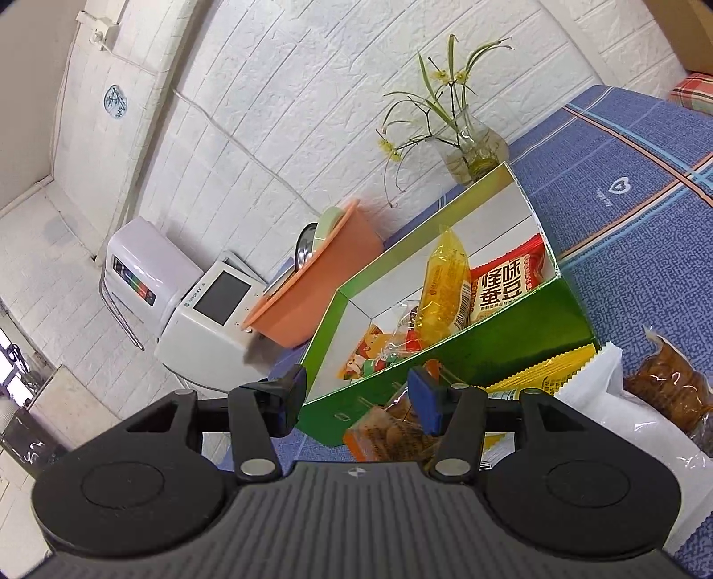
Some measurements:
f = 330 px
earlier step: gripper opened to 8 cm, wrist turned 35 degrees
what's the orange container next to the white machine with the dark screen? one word basin
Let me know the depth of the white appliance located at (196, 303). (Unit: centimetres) 78.3 cm
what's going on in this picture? a black gripper is in front of a green and white open box of packaged snacks on a blue cloth-covered table, with a white brick wall behind it.
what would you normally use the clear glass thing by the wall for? holding flowers or plants
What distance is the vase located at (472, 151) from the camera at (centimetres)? 46.1 cm
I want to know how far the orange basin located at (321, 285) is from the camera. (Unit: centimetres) 53.7 cm
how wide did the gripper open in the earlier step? it opened to 8 cm.
